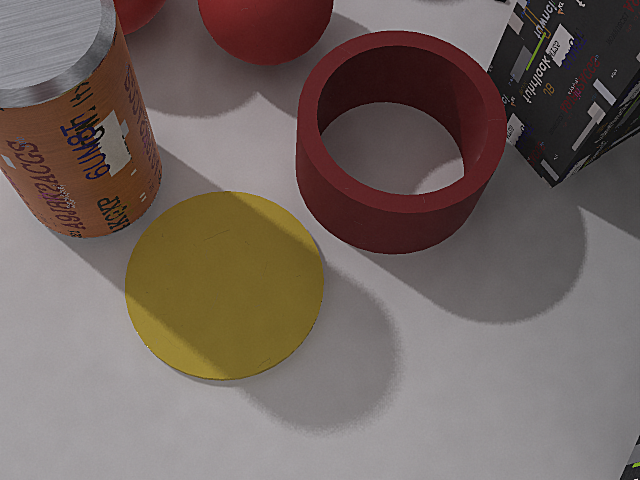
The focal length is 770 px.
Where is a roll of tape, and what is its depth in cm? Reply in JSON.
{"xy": [416, 85], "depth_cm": 38.1}
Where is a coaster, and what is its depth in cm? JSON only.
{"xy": [224, 285], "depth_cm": 35.3}
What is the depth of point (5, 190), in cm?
37.0
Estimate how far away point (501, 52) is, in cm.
35.9
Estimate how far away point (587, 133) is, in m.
0.336
